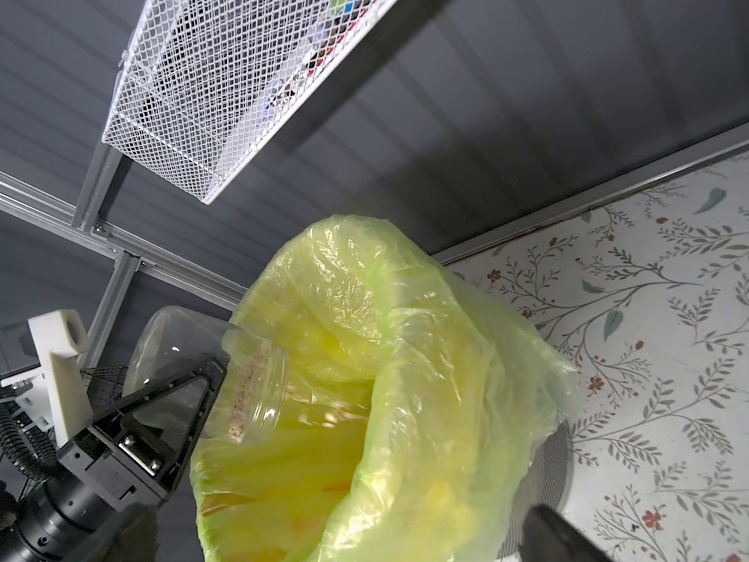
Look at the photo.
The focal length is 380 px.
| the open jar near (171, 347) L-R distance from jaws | Left: 5 inches |
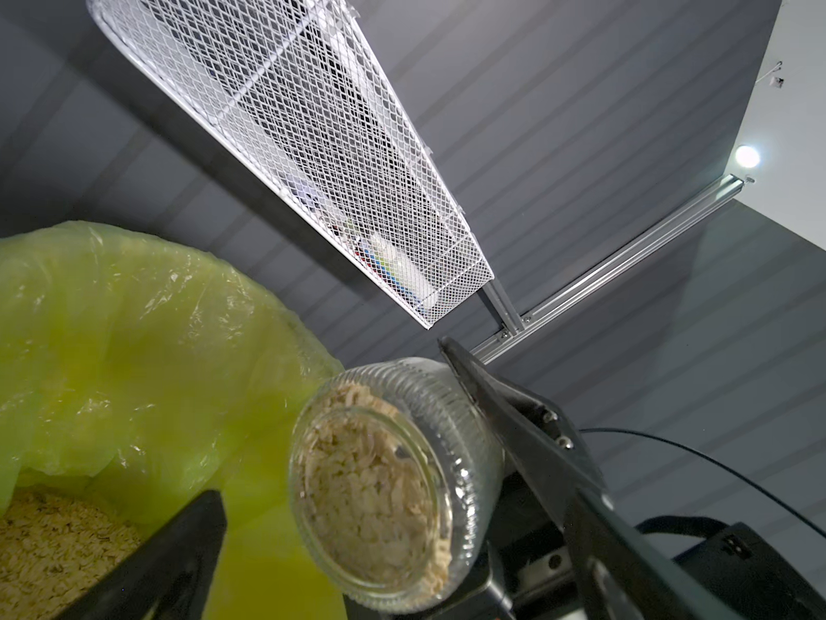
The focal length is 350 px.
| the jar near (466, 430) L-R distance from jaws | Right: 1 inch |
